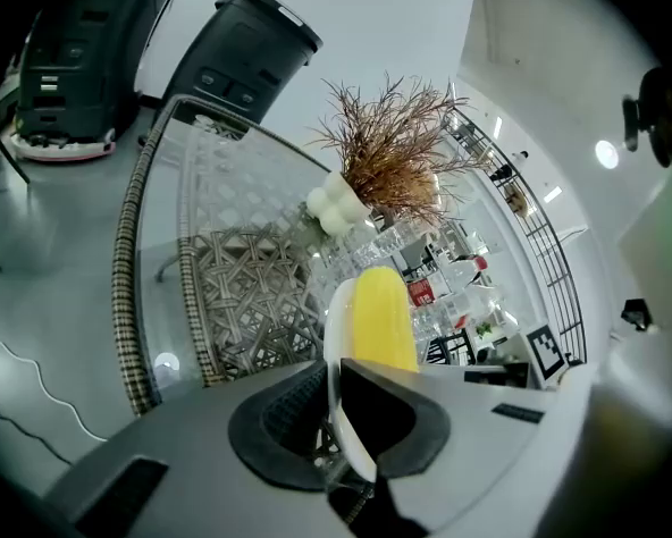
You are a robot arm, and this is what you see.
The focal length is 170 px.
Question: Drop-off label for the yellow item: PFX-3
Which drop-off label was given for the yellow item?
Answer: The drop-off label given for the yellow item is PFX-3.

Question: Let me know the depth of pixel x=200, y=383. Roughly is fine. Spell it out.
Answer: Eight centimetres

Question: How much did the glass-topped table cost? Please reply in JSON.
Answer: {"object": "glass-topped table", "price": null, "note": "The price can't be told from the photo."}

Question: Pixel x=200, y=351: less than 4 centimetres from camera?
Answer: No

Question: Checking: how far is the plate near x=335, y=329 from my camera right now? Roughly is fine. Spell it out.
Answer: Eleven centimetres

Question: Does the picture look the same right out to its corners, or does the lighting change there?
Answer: The middle is brightly lit, but the image darkens to black in some of its corners.

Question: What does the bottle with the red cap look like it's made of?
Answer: Clear plastic

